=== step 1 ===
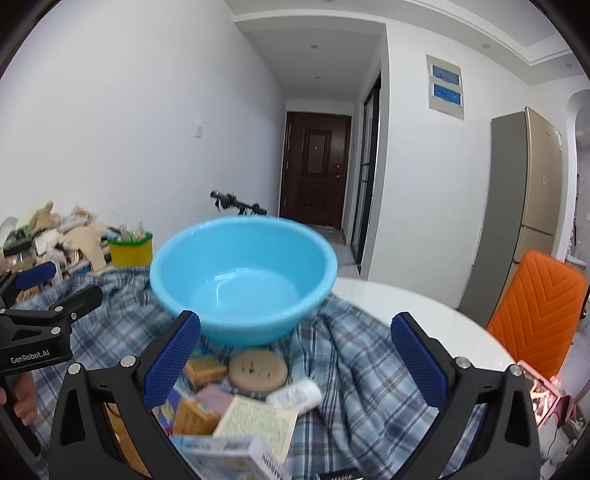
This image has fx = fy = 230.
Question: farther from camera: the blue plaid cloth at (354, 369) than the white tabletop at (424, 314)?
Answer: No

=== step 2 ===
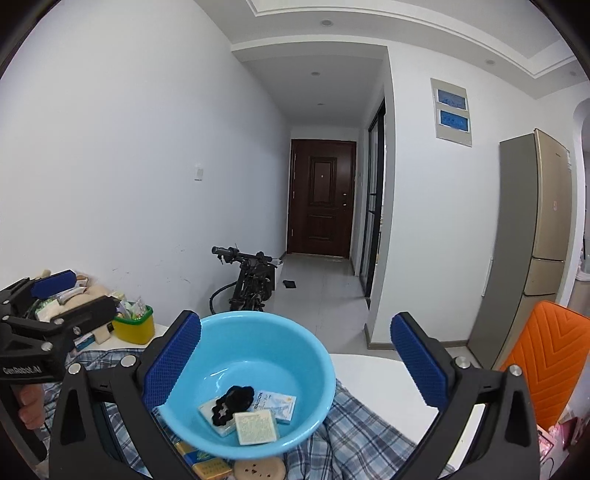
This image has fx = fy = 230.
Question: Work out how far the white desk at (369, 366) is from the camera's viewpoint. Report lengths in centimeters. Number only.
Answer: 50.7

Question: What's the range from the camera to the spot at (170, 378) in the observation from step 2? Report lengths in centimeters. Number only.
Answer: 7.4

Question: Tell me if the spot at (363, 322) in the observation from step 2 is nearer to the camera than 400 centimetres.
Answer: Yes

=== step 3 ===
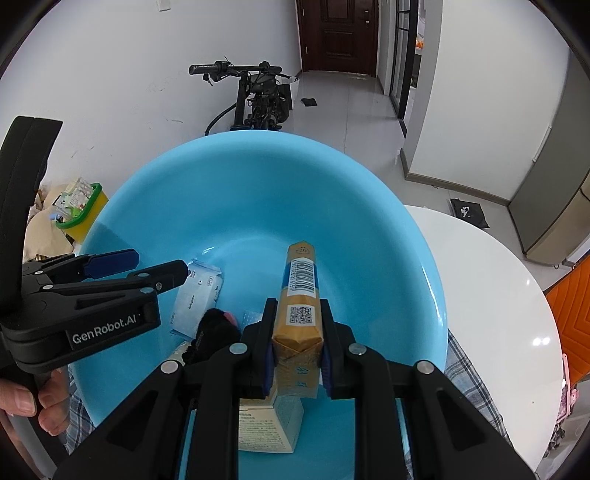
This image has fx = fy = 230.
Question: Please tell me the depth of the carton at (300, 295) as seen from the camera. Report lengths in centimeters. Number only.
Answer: 10.3

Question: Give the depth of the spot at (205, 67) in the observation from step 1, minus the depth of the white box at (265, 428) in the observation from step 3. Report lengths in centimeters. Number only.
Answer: 96.2

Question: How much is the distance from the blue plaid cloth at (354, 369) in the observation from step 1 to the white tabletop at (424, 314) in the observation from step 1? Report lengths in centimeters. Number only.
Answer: 28.9

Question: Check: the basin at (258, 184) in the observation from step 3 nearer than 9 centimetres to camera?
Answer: No

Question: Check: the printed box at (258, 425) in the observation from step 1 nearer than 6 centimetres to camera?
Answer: No

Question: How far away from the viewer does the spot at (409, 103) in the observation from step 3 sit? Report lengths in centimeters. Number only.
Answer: 180.8

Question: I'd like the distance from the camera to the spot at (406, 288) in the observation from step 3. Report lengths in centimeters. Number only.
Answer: 11.7

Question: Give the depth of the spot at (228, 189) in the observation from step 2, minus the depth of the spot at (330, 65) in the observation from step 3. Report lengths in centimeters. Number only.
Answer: -97.4

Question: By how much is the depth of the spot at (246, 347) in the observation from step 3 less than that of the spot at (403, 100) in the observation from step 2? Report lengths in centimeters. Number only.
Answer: 111.0

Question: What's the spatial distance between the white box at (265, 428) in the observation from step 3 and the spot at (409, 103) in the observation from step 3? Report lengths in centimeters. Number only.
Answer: 267.0

